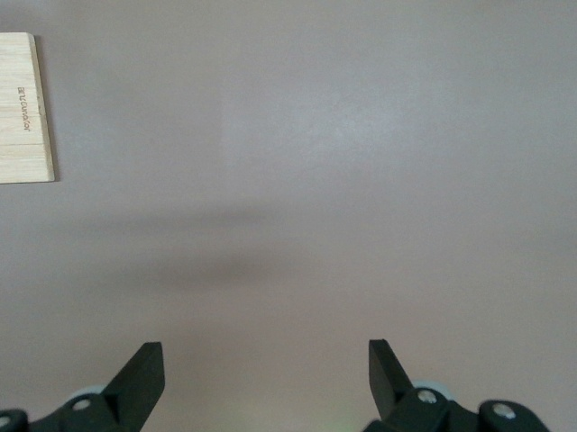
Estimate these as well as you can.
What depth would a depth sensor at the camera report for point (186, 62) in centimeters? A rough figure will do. 58 cm
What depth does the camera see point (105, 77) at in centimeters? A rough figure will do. 58 cm
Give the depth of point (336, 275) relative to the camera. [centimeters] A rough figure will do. 64 cm
